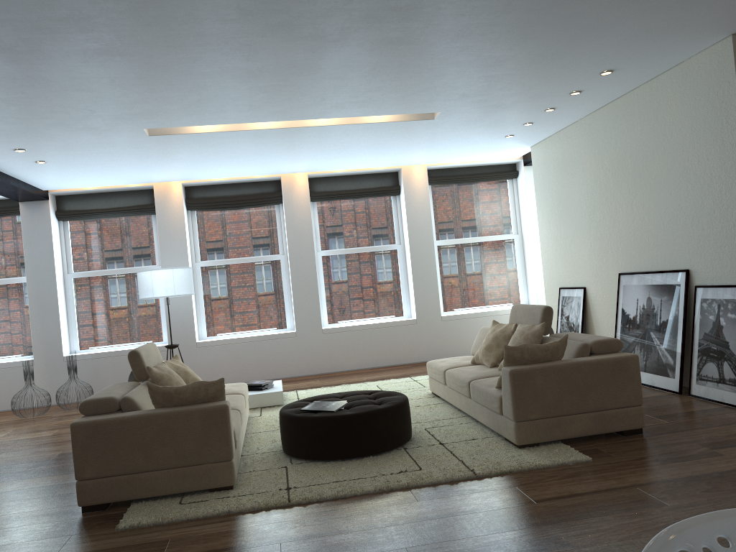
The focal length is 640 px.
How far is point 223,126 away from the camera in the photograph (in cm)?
660

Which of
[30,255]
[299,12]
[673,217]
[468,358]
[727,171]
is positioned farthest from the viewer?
[30,255]

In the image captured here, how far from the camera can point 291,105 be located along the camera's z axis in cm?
588

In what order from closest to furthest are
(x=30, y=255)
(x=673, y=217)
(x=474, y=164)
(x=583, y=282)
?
1. (x=673, y=217)
2. (x=583, y=282)
3. (x=30, y=255)
4. (x=474, y=164)

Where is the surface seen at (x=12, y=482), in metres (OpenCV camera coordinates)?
(-2.80, 1.63, 5.02)

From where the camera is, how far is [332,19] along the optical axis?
4.08 metres

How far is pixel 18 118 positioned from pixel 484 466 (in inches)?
189

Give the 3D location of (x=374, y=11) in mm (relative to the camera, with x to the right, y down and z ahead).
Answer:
(43, -1667, 4023)

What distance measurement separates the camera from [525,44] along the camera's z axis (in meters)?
4.87

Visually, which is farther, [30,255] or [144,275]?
[30,255]

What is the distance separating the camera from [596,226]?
24.5 feet

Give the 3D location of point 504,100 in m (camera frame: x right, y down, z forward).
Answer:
(1.37, -1.77, 6.43)

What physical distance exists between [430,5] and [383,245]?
619 centimetres

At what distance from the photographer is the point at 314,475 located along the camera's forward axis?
4.37 metres

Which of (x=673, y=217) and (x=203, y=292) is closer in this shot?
(x=673, y=217)

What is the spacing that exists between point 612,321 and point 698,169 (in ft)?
7.35

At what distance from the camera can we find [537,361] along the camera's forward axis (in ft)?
15.3

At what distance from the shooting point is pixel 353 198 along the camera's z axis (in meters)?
9.92

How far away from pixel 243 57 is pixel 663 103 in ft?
13.0

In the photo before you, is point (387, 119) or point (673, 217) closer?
point (673, 217)

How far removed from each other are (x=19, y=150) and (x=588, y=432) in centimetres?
602

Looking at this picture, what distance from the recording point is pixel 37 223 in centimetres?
899

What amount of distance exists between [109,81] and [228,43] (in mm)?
1136
